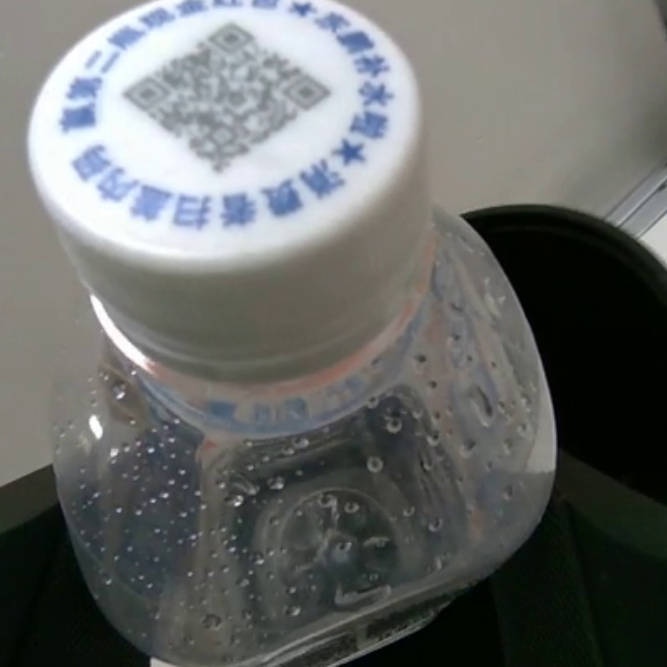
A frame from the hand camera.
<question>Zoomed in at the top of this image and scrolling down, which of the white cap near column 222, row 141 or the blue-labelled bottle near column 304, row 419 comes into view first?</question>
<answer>the white cap</answer>
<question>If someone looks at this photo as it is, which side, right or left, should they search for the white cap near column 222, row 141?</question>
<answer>left</answer>
